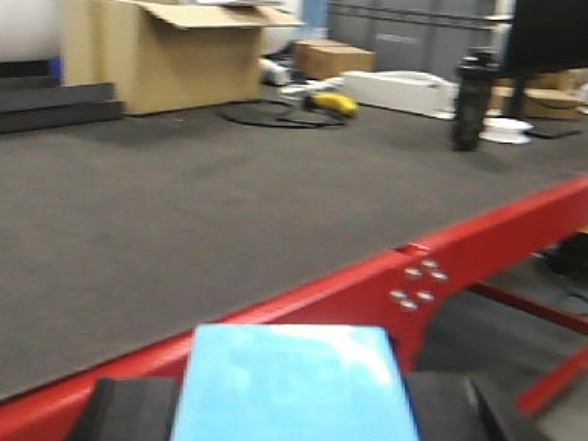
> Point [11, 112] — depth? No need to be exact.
Its depth is about 1.53 meters.
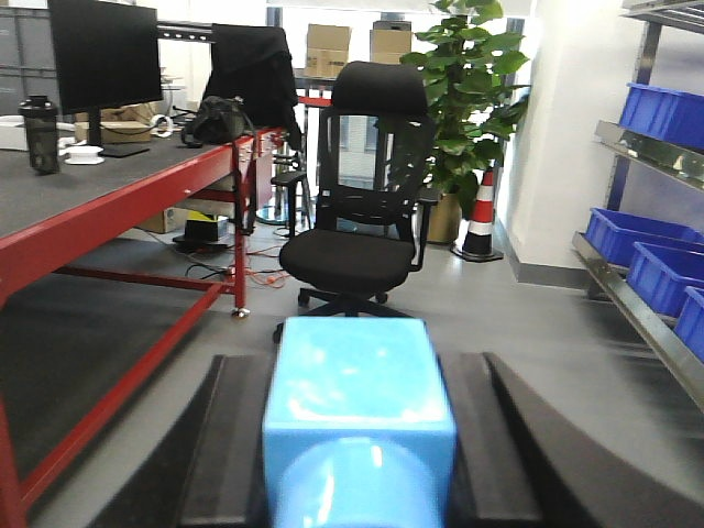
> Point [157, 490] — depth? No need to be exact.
Its depth is about 0.07 meters.
